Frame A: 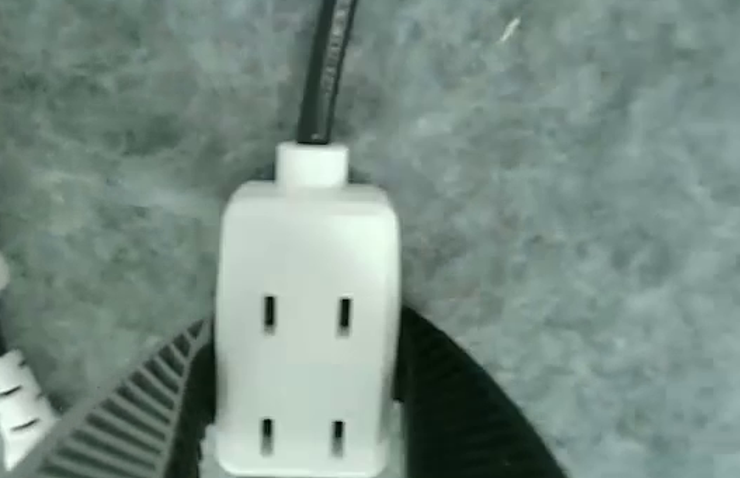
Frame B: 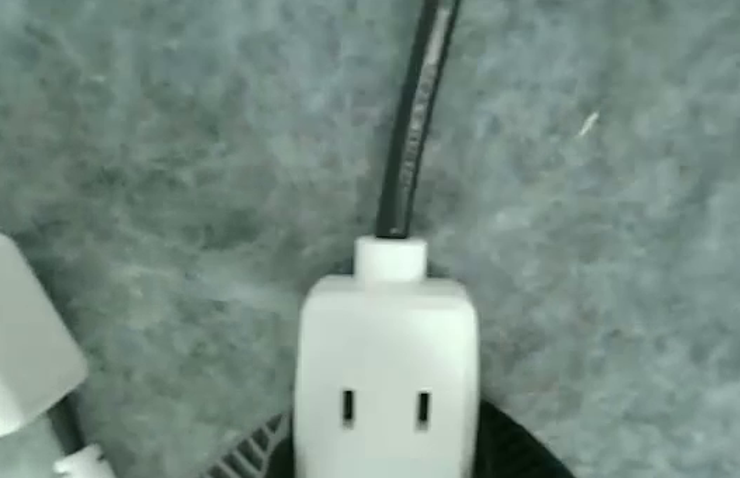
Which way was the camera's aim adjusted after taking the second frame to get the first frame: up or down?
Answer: Down.
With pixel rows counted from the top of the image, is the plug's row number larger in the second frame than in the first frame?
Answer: Yes.
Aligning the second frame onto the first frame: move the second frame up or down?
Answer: Up.
